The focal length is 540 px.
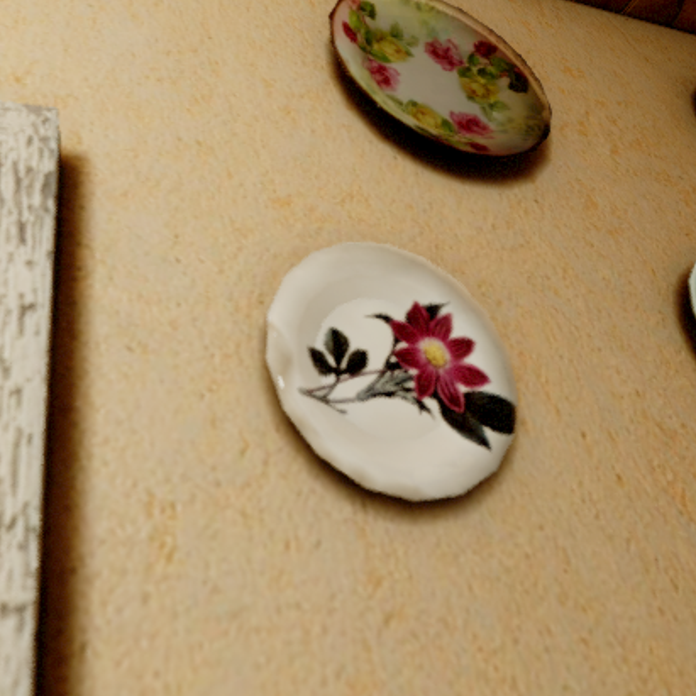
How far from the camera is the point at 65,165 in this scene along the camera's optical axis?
0.51m

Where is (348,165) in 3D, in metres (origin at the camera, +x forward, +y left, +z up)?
(0.68, 0.00, 0.24)

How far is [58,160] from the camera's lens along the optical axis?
18.7 inches

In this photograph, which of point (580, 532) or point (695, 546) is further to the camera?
point (695, 546)

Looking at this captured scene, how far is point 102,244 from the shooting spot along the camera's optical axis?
1.63ft

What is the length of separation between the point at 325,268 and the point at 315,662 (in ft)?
1.12

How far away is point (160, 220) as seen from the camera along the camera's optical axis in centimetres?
53

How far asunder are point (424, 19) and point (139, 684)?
95 cm

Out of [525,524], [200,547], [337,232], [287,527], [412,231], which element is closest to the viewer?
[200,547]

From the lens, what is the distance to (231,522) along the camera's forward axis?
446mm

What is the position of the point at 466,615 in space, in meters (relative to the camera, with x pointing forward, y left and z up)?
(0.50, -0.10, -0.22)

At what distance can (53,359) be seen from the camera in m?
0.43

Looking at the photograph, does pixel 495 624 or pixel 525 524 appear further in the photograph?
pixel 525 524

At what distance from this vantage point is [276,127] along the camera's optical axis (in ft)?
2.17

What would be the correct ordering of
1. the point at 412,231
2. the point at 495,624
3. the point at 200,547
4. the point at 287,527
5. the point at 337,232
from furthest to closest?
the point at 412,231, the point at 337,232, the point at 495,624, the point at 287,527, the point at 200,547

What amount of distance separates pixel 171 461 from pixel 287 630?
0.51 feet

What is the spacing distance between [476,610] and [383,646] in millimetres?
94

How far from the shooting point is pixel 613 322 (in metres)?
0.76

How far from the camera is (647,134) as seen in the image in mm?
1047

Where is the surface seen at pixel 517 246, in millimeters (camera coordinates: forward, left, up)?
(747, -222, 141)

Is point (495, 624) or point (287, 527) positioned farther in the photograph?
point (495, 624)

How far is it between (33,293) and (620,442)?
24.6 inches

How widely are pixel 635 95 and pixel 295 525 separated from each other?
110 centimetres
